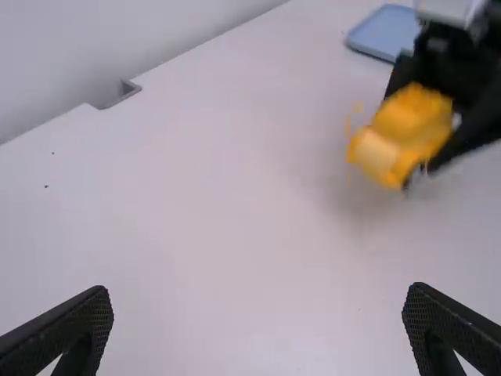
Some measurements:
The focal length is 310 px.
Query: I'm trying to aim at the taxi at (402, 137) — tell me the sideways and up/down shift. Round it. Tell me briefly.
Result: Just 11 cm right and 1 cm up.
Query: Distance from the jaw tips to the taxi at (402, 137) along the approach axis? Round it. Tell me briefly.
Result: Something like 15 cm.
